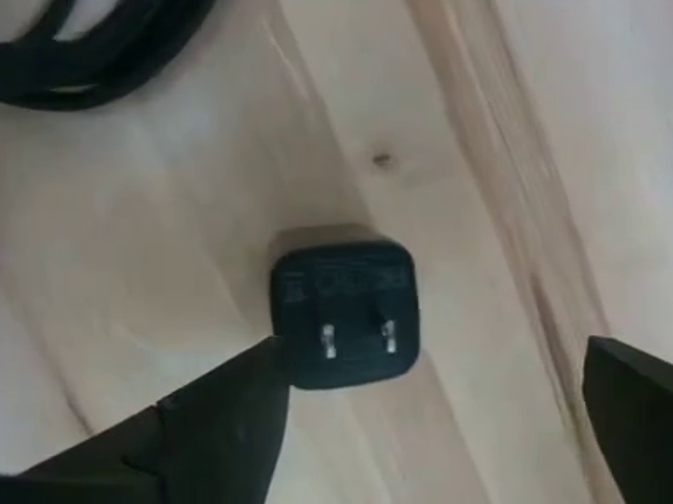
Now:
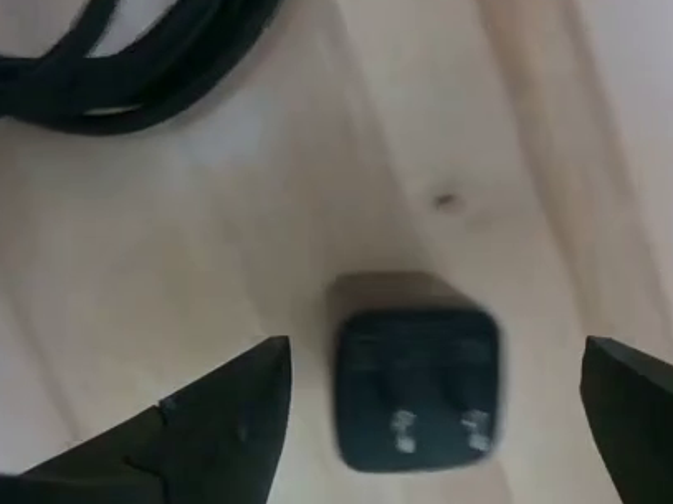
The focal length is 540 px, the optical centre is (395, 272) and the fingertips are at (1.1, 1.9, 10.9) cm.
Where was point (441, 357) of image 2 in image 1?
[363, 285]
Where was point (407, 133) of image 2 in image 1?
[344, 99]
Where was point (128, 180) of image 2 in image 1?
[92, 150]
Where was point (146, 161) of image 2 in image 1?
[107, 131]
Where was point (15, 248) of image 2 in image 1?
out of view
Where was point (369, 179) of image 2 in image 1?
[312, 141]
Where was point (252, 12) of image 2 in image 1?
out of view
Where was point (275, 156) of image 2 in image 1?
[225, 125]
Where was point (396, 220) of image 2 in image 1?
[336, 175]
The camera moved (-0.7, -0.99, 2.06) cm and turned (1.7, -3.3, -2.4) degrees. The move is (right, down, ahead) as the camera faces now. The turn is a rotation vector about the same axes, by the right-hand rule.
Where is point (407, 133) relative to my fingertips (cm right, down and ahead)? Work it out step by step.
Same point in image 1: (344, 99)
Lens distortion: small
Corrected for the turn = (344, 99) rotated by (-1.7, 3.3, 2.4) degrees = (382, 116)
Parallax in x = 382 - 407 = -25 px
Pixels from centre = 382 - 395 = -13 px
Depth = (focal length × move right - pixels from centre × move ahead) / parallax = (540 × (-0.7) - (-13) × 2.06) / (-25) = (-378 - (-26.78)) / (-25) = -351.22 / (-25) = 14.0 cm
Right of the camera = (x - centre x) × depth / focal length = (407 - 395) × 14.0 / 540 = 0.3 cm
Down from the camera = (y - centre y) × depth / focal length = (133 - 272) × 14.0 / 540 = -3.6 cm
From the fingertips = (right, down, depth) - fingertips = (0.3, -3.6, 14.0) - (1.1, 1.9, 10.9) = (-0.8, -5.5, 3.1) cm
Is that point where the fingertips would close? no
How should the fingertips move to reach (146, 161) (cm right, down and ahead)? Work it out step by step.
Same point in image 1: (107, 131)
Lens distortion: small
Corrected for the turn = (107, 131) rotated by (-1.7, 3.3, 2.4) degrees = (153, 141)
Parallax in y = 141 - 161 = -20 px
Pixels from centre = 141 - 272 = -131 px
Depth = (focal length × move down - pixels from centre × move ahead) / parallax = (540 × (-0.99) - (-131) × 2.06) / (-20) = (-534.6 - (-269.86)) / (-20) = -264.74 / (-20) = 13.2 cm
Right of the camera = (x - centre x) × depth / focal length = (146 - 395) × 13.2 / 540 = -6.1 cm
Down from the camera = (y - centre y) × depth / focal length = (161 - 272) × 13.2 / 540 = -2.7 cm
From the fingertips = (right, down, depth) - fingertips = (-6.1, -2.7, 13.2) - (1.1, 1.9, 10.9) = (-7.2, -4.6, 2.3) cm
Is that point where the fingertips would close? no
